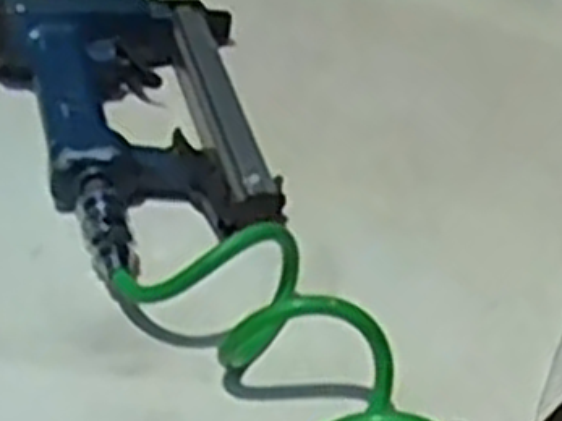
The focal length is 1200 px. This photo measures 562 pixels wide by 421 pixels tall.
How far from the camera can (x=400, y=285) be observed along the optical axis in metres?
0.564

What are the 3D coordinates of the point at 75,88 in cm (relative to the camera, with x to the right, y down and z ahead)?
(-10.4, -6.2, 60.9)

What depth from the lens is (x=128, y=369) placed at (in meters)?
0.505

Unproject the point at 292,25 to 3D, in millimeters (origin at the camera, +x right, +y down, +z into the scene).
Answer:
(7, -113, 728)

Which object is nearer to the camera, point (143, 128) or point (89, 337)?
point (89, 337)

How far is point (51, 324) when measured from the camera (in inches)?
20.47

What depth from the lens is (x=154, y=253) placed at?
55.9 cm

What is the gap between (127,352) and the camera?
513 millimetres

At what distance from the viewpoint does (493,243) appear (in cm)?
59.5

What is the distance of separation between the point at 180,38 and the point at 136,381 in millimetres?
237

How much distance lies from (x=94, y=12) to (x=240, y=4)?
114mm

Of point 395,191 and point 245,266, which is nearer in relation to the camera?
point 245,266

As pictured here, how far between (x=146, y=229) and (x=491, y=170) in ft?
0.630

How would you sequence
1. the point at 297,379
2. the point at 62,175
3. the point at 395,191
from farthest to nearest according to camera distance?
1. the point at 395,191
2. the point at 62,175
3. the point at 297,379

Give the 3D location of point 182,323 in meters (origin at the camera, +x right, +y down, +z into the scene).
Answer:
(-0.043, 0.049, 0.528)

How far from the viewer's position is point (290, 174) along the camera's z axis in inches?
24.59

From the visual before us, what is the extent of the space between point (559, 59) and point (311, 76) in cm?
16.0

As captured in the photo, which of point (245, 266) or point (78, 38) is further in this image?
point (78, 38)

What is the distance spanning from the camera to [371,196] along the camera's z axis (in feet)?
2.033

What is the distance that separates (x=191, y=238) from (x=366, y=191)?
0.104 meters

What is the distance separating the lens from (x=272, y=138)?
2.078 feet

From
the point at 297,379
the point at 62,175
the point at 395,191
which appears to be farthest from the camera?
the point at 395,191

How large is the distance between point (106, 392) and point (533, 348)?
190 mm
